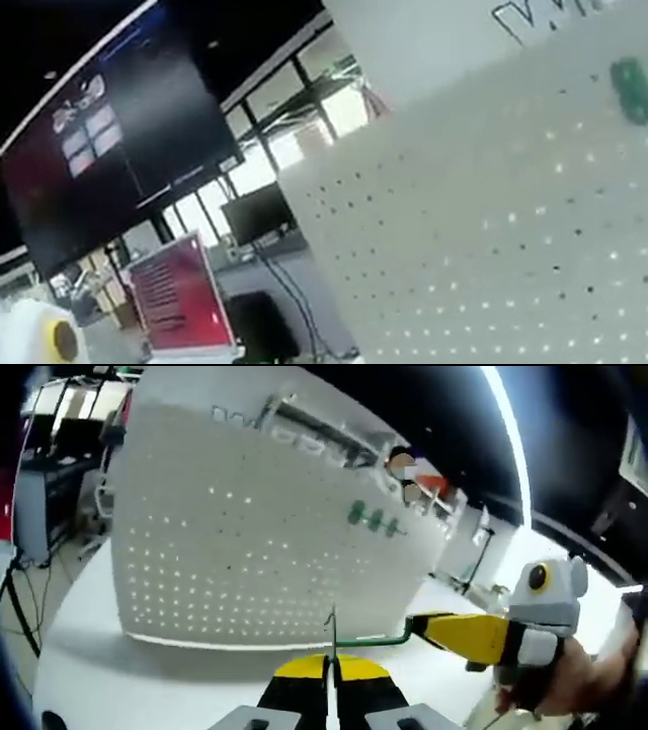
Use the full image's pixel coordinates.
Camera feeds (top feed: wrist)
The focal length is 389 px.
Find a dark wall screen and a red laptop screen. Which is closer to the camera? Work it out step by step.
Dark wall screen: at (118, 129), depth: about 66.0 cm
Red laptop screen: at (176, 293), depth: about 79.5 cm
Comparison: 66.0 < 79.5
Closer to the camera: dark wall screen
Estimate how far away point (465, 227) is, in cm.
29.7
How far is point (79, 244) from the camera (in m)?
0.750
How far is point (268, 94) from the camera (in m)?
4.631
